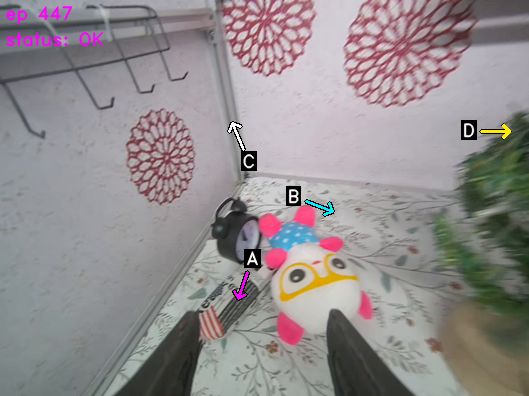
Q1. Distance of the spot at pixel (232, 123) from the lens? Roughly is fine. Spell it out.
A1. Fifty-nine centimetres.

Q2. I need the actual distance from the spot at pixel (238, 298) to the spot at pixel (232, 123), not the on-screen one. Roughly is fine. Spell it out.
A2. Forty-two centimetres.

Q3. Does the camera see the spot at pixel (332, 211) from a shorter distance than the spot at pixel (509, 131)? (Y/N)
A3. N.

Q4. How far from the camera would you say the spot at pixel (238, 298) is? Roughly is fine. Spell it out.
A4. Thirty-three centimetres.

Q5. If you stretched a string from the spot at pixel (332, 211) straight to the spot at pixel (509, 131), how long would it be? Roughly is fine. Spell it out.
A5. Thirty-one centimetres.

